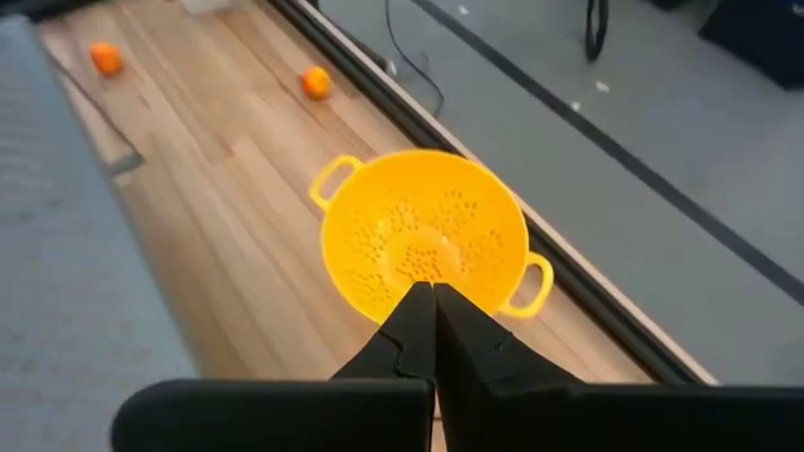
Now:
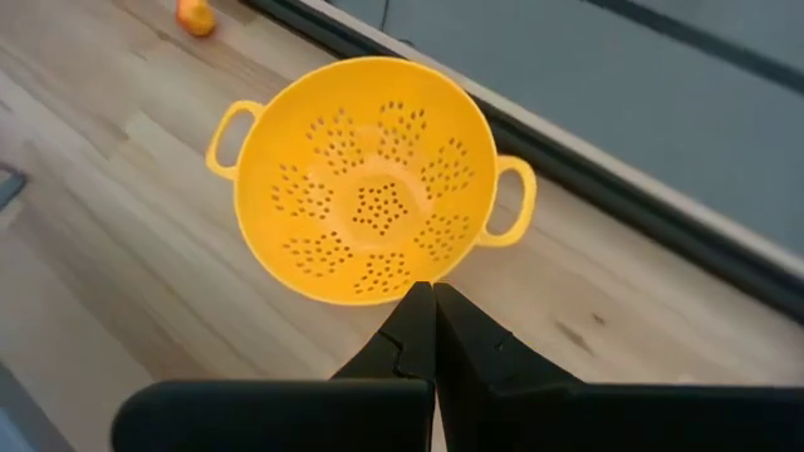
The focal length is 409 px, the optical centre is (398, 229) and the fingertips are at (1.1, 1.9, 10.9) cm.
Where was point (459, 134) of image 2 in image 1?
[499, 229]
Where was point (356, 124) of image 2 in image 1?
[421, 198]
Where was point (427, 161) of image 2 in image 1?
[467, 241]
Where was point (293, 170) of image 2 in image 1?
[364, 217]
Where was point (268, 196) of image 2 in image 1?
[343, 231]
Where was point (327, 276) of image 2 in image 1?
[369, 307]
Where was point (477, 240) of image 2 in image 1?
[500, 308]
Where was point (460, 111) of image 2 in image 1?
[506, 213]
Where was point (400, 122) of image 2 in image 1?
[455, 207]
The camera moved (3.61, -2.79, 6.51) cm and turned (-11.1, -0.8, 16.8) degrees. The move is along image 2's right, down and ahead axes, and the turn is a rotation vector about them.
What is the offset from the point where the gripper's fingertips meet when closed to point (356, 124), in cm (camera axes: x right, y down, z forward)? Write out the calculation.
In image 1: (421, 198)
Lens distortion: small
With the camera's turn undone = (421, 198) rotated by (11.1, 0.8, -16.8) degrees = (405, 111)
Shift in x = 405 - 356 = 49 px
Pixels from centre = 405 - 398 = 7 px
Depth = (focal length · move right - pixels from centre · move ahead) / shift = (409 · 3.61 - 7 · 6.51) / 49 = (1476.49 - 45.57) / 49 = 1430.92 / 49 = 29.2 cm
Right of the camera = (x - centre x) · depth / focal length = (356 - 398) · 29.2 / 409 = -3.0 cm
Down from the camera = (y - centre y) · depth / focal length = (124 - 229) · 29.2 / 409 = -7.5 cm
Offset = (right, down, depth) - fingertips = (-3.0, -7.5, 29.2) - (1.1, 1.9, 10.9) = (-4.1, -9.4, 18.3) cm
Between the fingers? no
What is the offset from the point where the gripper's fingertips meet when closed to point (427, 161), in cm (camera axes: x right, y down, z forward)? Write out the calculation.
In image 1: (467, 241)
Lens distortion: small
With the camera's turn undone = (467, 241) rotated by (11.1, 0.8, -16.8) degrees = (463, 140)
Shift in x = 463 - 427 = 36 px
Pixels from centre = 463 - 398 = 65 px
Depth = (focal length · move right - pixels from centre · move ahead) / shift = (409 · 3.61 - 65 · 6.51) / 36 = (1476.49 - 423.15) / 36 = 1053.34 / 36 = 29.3 cm
Right of the camera = (x - centre x) · depth / focal length = (427 - 398) · 29.3 / 409 = 2.1 cm
Down from the camera = (y - centre y) · depth / focal length = (161 - 229) · 29.3 / 409 = -4.9 cm
Offset = (right, down, depth) - fingertips = (2.1, -4.9, 29.3) - (1.1, 1.9, 10.9) = (1.0, -6.8, 18.4) cm
Between the fingers? no
